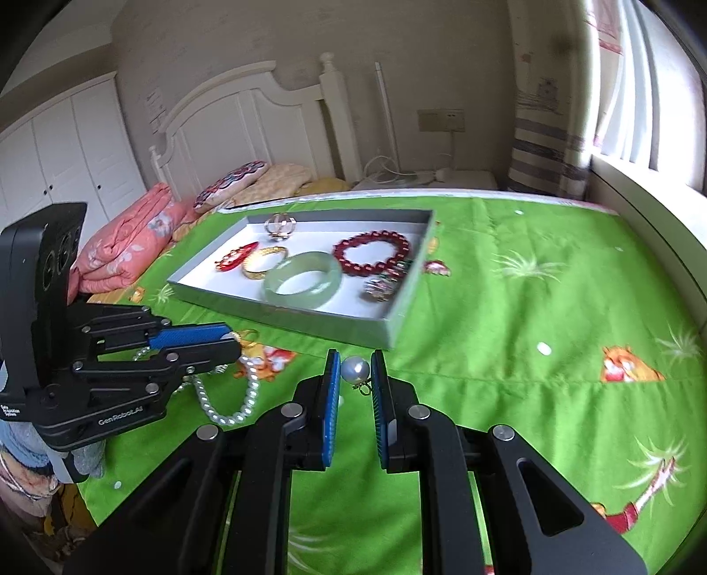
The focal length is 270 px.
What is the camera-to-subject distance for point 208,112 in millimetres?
1059

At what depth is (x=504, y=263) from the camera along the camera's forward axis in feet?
0.763

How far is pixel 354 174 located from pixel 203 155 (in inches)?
37.54

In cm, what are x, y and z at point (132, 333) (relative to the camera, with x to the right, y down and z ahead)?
(-15.1, 2.7, 13.7)

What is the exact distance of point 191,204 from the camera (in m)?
1.198

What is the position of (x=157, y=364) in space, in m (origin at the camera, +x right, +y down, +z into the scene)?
(-0.107, 0.039, 0.115)

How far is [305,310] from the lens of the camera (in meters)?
0.192

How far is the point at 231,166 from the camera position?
4.115 feet

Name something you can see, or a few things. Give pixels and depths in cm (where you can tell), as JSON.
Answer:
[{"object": "white headboard", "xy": [248, 115], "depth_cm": 102.7}, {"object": "window sill", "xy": [641, 208]}]

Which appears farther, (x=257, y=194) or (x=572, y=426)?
(x=257, y=194)

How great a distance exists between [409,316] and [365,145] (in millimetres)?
1005

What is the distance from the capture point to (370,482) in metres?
0.119

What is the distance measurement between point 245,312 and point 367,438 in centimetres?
15.7

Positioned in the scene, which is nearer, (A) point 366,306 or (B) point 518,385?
(B) point 518,385

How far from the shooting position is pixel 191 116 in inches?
43.32

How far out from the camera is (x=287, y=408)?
0.074 m

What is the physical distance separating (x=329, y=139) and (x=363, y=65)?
0.358 meters

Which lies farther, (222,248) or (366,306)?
(222,248)
